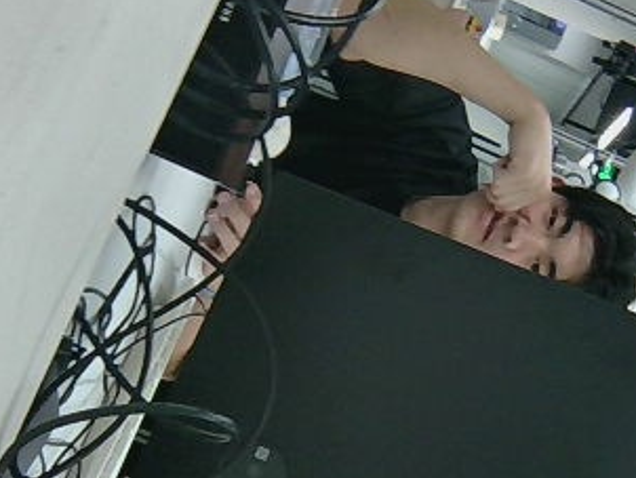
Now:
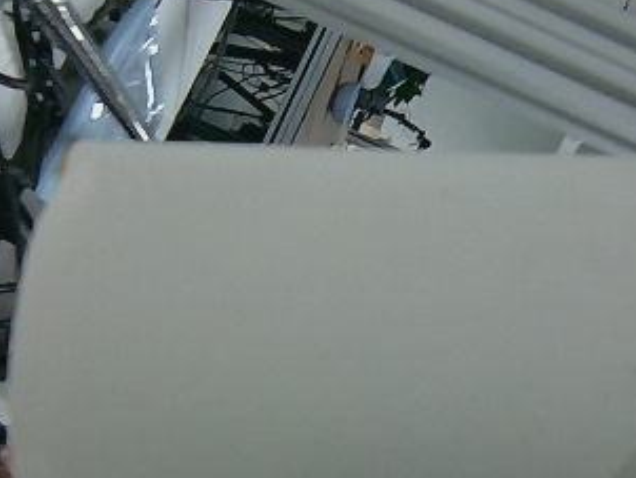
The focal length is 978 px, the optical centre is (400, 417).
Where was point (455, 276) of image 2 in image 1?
out of view
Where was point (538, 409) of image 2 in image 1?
out of view
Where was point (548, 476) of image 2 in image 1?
out of view
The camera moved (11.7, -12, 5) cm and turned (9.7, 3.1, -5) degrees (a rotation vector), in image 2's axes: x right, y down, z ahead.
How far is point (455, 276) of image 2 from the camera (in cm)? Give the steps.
Match in image 1: out of view, so can't triangulate
Depth ≈ 10.5 cm
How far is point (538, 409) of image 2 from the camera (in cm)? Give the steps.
Match in image 1: out of view, so can't triangulate
Depth ≈ 10.4 cm
